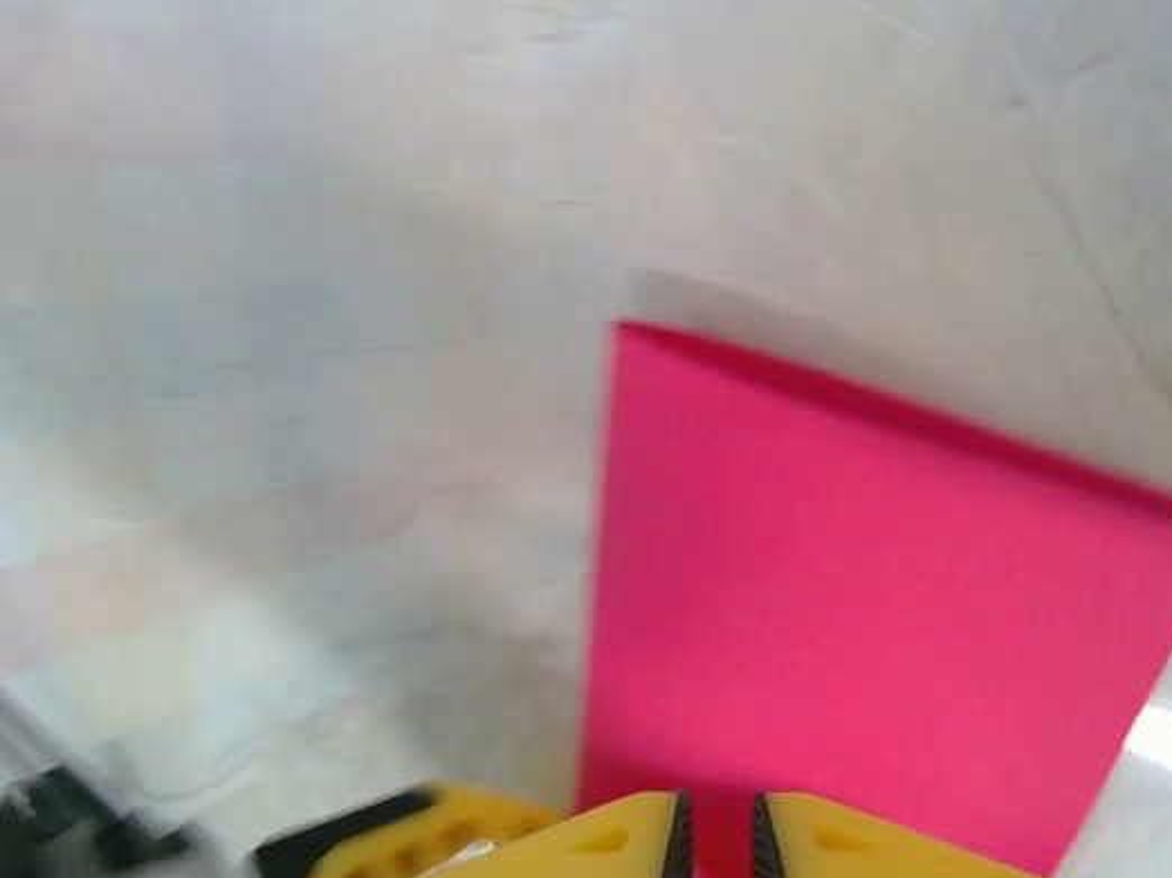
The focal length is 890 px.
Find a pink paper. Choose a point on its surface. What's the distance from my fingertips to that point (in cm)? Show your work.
Where the fingertips would meet: pixel (722, 836), depth ~ 9.3 cm
Pink paper: pixel (876, 602), depth ~ 14.3 cm
Ahead = object depth - fingertip depth = 14.3 - 9.3 = 5.0 cm
Right of the fingertips ~ 2.6 cm
Down from the fingertips ~ -1.9 cm
Total distance = sqrt(ahead**2 + right**2 + down**2) = sqrt(5.0**2 + 2.6**2 + (-1.9)**2) = 5.9 cm
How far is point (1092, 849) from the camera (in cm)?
13.6
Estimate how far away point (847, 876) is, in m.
0.07
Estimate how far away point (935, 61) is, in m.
0.12
